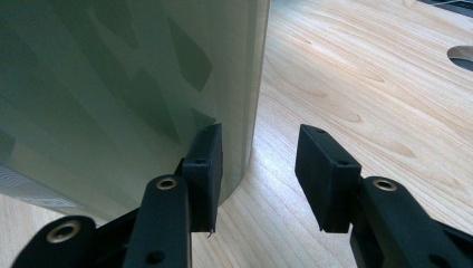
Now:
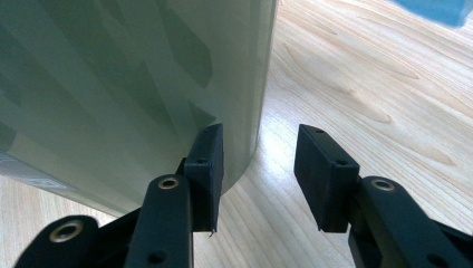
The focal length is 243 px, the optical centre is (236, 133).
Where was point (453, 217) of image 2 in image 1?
hidden
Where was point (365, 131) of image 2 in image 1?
[337, 130]
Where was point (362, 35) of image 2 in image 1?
[333, 43]
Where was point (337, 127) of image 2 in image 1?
hidden
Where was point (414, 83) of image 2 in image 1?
[380, 85]
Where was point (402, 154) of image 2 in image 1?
[370, 149]
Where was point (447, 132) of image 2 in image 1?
[409, 128]
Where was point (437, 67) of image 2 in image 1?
[400, 71]
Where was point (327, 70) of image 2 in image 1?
[303, 76]
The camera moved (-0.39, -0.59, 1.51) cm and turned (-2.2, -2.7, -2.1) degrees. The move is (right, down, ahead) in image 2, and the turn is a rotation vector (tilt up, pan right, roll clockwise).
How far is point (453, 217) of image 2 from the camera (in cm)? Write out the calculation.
Same point in image 1: hidden, so can't triangulate
Estimated depth ≈ 15.5 cm
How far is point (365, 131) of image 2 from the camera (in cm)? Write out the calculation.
Same point in image 1: (337, 130)
Lens distortion: small
Without the rotation = (337, 130) rotated by (2.2, 2.7, 2.1) degrees = (351, 124)
Disparity in x = 351 - 365 = -14 px
Pixels from centre = 351 - 236 = 115 px
Depth = (focal length · move right - pixels from centre · move ahead) / disparity = (243 · (-0.39) - 115 · 1.51) / (-14) = (-94.77 - 173.65) / (-14) = -268.42 / (-14) = 19.2 cm
